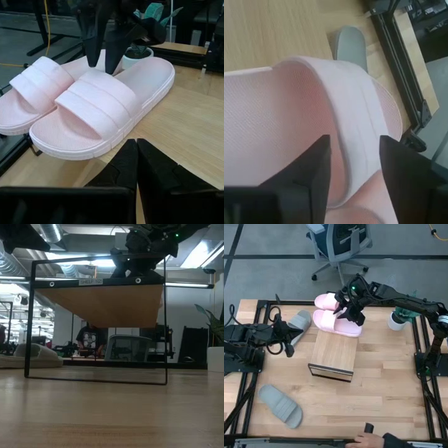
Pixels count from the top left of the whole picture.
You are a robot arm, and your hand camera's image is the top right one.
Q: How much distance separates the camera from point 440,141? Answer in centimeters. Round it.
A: 241 centimeters
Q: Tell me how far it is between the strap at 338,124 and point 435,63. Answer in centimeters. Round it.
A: 280 centimeters
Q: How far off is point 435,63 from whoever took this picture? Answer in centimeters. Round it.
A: 255 centimeters
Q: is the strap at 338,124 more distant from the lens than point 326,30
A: Nope
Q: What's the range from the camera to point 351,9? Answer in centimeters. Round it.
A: 45 centimeters
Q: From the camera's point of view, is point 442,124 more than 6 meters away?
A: Nope
